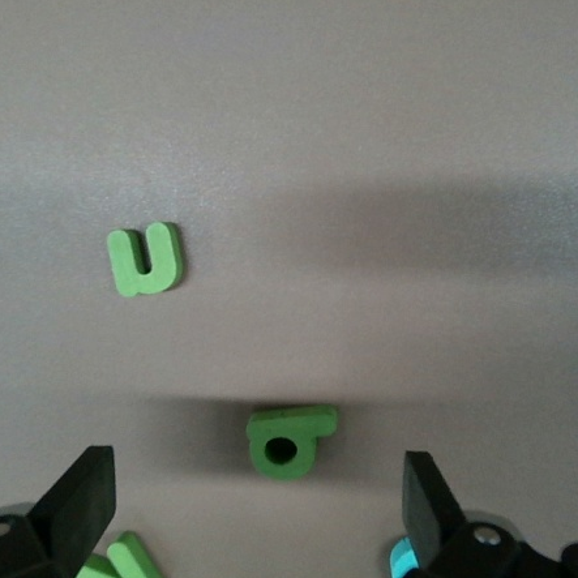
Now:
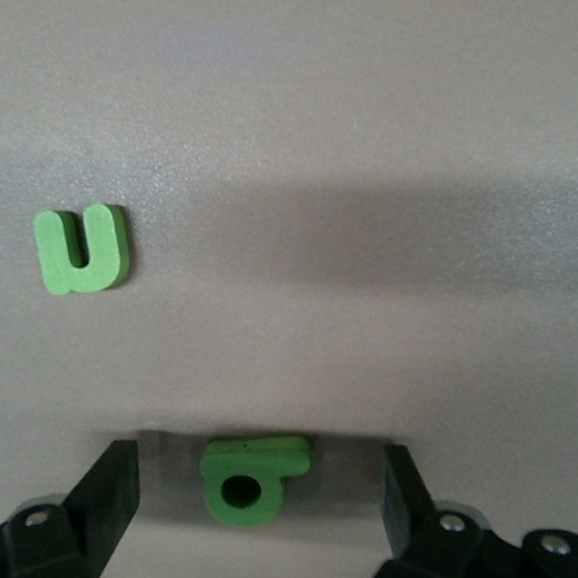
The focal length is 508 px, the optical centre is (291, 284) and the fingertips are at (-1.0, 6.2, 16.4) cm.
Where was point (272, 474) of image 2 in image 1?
[305, 436]
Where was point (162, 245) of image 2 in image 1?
[208, 253]
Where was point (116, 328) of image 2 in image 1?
[174, 321]
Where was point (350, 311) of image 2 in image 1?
[364, 299]
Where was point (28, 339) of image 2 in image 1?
[103, 334]
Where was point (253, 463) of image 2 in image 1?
[290, 427]
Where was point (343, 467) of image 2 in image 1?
[365, 428]
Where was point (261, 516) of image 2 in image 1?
[298, 470]
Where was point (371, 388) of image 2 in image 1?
[385, 362]
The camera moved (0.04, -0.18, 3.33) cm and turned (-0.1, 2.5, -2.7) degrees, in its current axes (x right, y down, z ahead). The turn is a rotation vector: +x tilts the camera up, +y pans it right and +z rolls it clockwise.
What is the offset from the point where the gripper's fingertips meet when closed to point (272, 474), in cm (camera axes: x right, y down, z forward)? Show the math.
Match in image 1: (305, 436)
Lens distortion: small
Corrected for the turn = (305, 436) rotated by (0.1, -2.5, 2.7) degrees = (276, 435)
Shift in y = 435 - 474 = -39 px
Pixels from centre = 435 - 284 = 151 px
Depth = (focal length * move down - pixels from centre * move ahead) / shift = (508 * (-0.18) - 151 * 3.33) / (-39) = (-91.44 - 502.83) / (-39) = -594.27 / (-39) = 15.2 cm
Right of the camera = (x - centre x) * depth / focal length = (272 - 291) * 15.2 / 508 = -0.6 cm
Down from the camera = (y - centre y) * depth / focal length = (474 - 284) * 15.2 / 508 = 5.7 cm
From the fingertips = (right, down, depth) - fingertips = (-0.6, 5.7, 15.2) - (-1.0, 6.2, 16.4) = (0.4, -0.5, -1.2) cm
Between the fingers? yes
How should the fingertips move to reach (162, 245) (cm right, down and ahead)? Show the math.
Match in image 1: (208, 253)
Lens distortion: small
Corrected for the turn = (208, 253) rotated by (0.1, -2.5, 2.7) degrees = (187, 247)
Shift in x = 187 - 162 = 25 px
Pixels from centre = 187 - 291 = -104 px
Depth = (focal length * move right - pixels from centre * move ahead) / shift = (508 * 0.04 - (-104) * 3.33) / 25 = (20.32 - (-346.32)) / 25 = 366.64 / 25 = 14.7 cm
Right of the camera = (x - centre x) * depth / focal length = (162 - 291) * 14.7 / 508 = -3.7 cm
Down from the camera = (y - centre y) * depth / focal length = (245 - 284) * 14.7 / 508 = -1.1 cm
From the fingertips = (right, down, depth) - fingertips = (-3.7, -1.1, 14.7) - (-1.0, 6.2, 16.4) = (-2.7, -7.3, -1.7) cm
Between the fingers? no
